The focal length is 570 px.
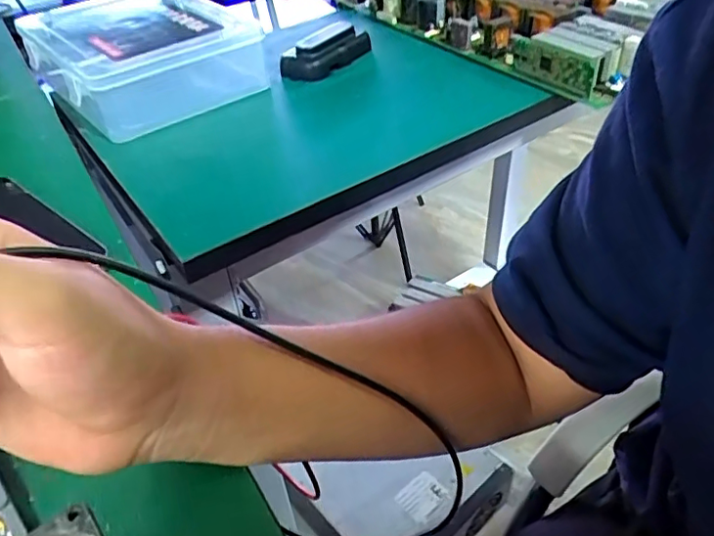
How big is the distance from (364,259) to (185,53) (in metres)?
0.937

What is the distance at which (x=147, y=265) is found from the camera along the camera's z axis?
474 millimetres

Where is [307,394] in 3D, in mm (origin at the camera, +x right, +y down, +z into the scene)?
(-21, 53, 240)

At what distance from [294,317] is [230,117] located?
2.911 feet

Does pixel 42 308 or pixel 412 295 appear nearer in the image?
pixel 42 308

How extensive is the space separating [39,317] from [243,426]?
93 millimetres

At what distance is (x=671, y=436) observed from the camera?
0.307m

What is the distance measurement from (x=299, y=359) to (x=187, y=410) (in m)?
0.054

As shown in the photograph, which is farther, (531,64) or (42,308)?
(531,64)

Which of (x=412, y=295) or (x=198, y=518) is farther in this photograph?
(x=412, y=295)

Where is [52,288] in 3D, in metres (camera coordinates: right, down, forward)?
(-0.087, 0.006, 0.164)

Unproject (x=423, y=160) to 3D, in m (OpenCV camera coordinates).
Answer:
(0.053, -0.085, 0.457)

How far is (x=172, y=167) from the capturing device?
0.499m

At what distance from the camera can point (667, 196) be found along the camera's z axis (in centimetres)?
24.8

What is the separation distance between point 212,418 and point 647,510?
1.051ft

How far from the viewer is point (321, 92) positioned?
569 millimetres

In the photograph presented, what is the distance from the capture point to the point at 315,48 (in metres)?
0.582

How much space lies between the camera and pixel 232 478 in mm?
240

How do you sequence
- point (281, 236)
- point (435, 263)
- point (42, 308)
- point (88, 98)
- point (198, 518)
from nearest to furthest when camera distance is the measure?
point (42, 308) → point (198, 518) → point (281, 236) → point (88, 98) → point (435, 263)

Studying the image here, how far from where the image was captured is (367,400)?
26.6 cm

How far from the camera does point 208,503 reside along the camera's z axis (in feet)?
0.765

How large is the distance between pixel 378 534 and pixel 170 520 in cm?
54.6

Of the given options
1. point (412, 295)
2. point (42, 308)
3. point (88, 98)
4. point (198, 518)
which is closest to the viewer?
point (42, 308)
